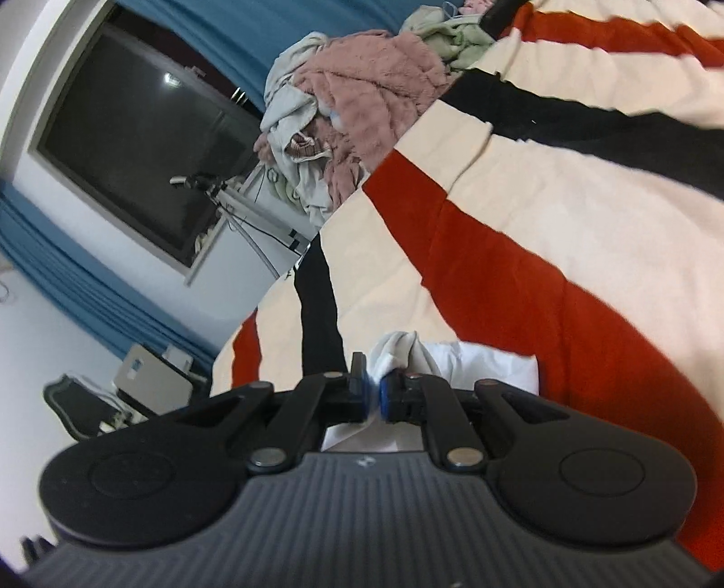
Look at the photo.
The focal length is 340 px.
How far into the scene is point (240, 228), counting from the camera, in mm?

approximately 1384 millimeters

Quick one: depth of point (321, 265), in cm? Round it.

approximately 53 centimeters

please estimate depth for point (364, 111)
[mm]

approximately 921 millimeters

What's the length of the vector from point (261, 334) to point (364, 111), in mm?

approximately 719 millimeters

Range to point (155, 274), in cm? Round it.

approximately 165 centimeters

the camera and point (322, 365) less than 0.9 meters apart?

yes

